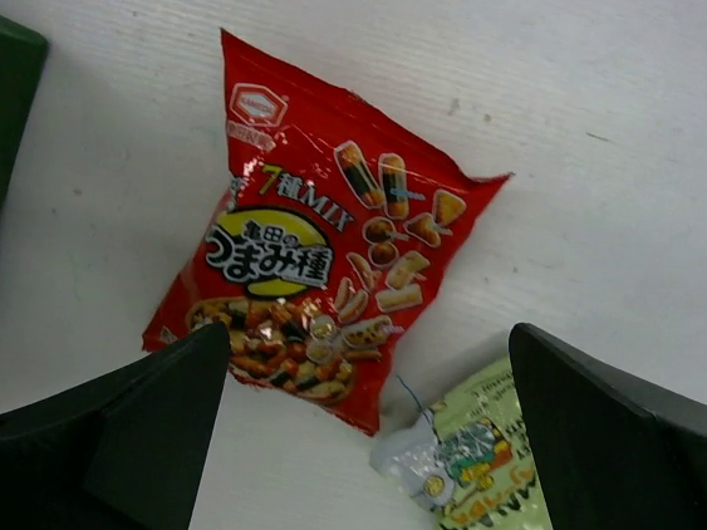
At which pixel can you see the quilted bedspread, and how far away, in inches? I can't tell, because I don't see any quilted bedspread.
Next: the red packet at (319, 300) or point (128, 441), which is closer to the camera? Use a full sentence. The red packet at (319, 300) and point (128, 441) differ in depth, and the closer of them is point (128, 441).
